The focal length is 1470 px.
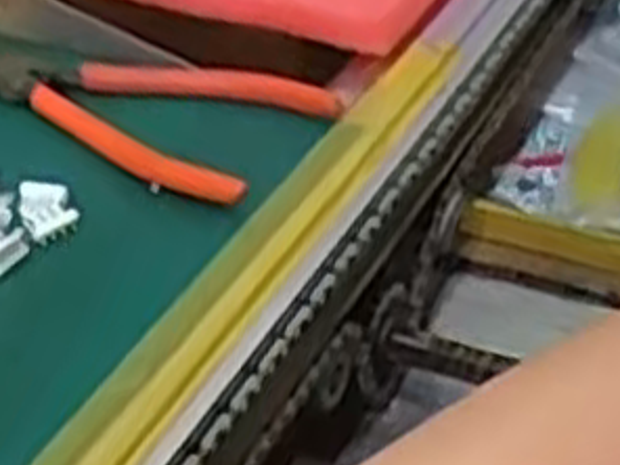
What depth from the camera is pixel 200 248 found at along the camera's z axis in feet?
1.702

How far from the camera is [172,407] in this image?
0.452 m

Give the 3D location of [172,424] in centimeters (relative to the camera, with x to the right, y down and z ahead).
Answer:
(-4.0, 5.7, 45.0)

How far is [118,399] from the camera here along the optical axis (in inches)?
17.48

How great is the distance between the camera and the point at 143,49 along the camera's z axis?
591 millimetres

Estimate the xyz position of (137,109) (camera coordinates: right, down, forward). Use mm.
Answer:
(-65, -47, 569)

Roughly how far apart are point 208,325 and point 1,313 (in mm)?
67

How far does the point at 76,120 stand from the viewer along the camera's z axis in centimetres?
55.1

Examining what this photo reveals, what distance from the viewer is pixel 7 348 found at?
0.482 meters

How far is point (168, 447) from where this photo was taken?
1.460 ft

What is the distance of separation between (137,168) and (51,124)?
0.048 m

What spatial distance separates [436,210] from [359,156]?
69mm

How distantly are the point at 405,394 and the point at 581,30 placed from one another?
0.846 ft

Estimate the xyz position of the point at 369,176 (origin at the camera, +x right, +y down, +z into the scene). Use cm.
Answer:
(2.2, -2.1, 54.8)

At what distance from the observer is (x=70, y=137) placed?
0.550 m

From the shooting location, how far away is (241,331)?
48.0 centimetres
